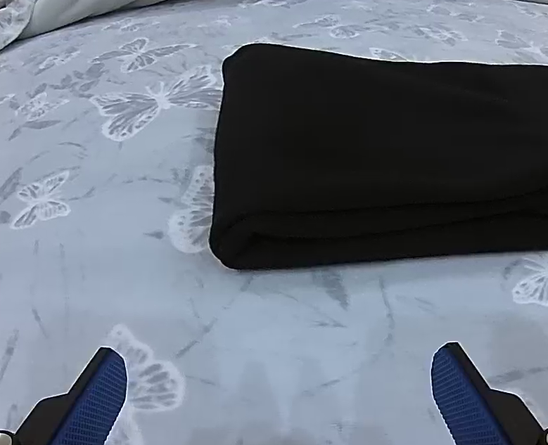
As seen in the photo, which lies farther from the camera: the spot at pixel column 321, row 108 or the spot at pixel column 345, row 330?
spot at pixel column 321, row 108
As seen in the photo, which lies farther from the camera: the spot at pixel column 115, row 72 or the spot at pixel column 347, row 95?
spot at pixel column 115, row 72
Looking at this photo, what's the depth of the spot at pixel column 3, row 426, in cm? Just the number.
17.3
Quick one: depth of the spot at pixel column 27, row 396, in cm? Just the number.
18.6
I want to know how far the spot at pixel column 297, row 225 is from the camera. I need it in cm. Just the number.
22.7
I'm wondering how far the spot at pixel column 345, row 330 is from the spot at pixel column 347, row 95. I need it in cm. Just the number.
16.6
